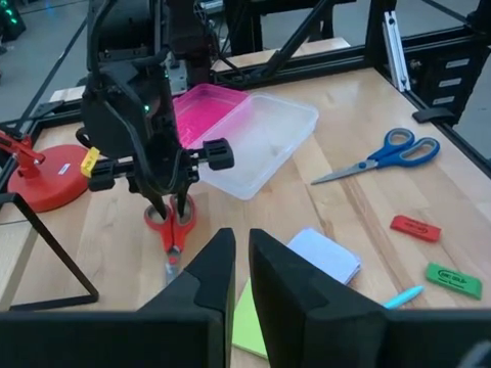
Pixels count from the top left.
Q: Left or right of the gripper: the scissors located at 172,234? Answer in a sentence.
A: To center on the scissors located at 172,234, the arm must translate left.
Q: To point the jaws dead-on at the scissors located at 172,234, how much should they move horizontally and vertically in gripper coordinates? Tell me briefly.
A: Go 0.063 m to the left and 0.149 m down.
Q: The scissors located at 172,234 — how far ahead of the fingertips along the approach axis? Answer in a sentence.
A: Projected onto the approach axis, the distance from the fingertips to the scissors located at 172,234 comes to 0.287 m.
